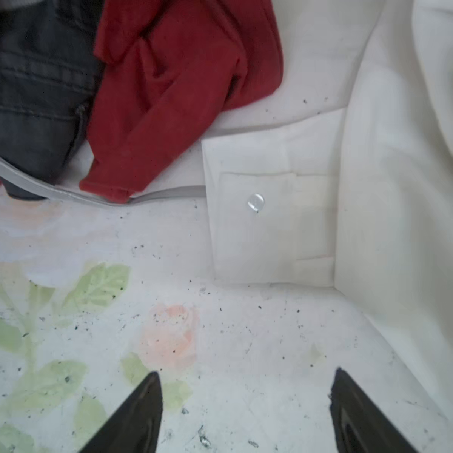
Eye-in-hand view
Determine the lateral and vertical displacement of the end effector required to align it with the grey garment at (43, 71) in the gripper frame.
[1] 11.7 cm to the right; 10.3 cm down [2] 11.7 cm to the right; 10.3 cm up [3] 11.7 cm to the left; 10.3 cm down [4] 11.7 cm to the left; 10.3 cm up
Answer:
4
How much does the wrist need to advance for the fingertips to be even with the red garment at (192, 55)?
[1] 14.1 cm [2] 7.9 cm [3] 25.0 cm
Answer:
1
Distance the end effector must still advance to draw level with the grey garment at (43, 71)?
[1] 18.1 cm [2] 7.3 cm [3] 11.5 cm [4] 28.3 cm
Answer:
3
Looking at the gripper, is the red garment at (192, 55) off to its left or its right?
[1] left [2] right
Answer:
1
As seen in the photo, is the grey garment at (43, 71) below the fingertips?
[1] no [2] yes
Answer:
1
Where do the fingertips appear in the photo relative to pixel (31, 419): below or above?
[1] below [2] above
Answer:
2
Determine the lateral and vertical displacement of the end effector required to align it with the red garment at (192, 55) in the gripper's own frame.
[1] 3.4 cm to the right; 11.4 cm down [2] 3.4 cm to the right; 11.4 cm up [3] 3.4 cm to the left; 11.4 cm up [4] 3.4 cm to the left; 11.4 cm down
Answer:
3
